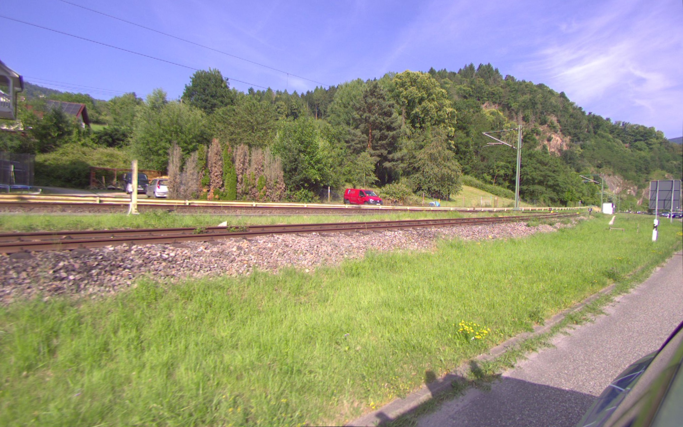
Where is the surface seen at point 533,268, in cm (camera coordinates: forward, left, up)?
(738, -411, -118)

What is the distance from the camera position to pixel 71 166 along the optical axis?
115ft

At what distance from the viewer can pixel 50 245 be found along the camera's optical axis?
5286mm

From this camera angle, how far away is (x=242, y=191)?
24.9m

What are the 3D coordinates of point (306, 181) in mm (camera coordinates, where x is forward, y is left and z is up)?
(28883, 2474, 2221)

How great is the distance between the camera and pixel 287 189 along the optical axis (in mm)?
27483

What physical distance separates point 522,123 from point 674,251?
20300 mm

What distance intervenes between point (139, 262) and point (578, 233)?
1816 centimetres

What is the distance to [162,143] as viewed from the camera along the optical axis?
36.4 meters

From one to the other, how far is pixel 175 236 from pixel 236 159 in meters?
19.1

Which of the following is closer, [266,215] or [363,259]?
[363,259]

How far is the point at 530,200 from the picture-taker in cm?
6998

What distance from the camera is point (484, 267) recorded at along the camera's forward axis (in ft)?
23.3

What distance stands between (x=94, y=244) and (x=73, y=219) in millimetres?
3858

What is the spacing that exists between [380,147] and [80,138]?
3950cm

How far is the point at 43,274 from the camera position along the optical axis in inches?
171

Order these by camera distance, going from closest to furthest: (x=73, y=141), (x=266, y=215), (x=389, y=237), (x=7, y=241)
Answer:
1. (x=7, y=241)
2. (x=389, y=237)
3. (x=266, y=215)
4. (x=73, y=141)

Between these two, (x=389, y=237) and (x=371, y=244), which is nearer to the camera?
(x=371, y=244)

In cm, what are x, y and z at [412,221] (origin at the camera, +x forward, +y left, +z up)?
(1450, -308, -46)

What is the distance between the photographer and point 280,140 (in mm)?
29694

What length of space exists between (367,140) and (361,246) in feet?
166

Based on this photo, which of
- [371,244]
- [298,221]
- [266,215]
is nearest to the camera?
[371,244]

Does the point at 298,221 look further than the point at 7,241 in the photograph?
Yes
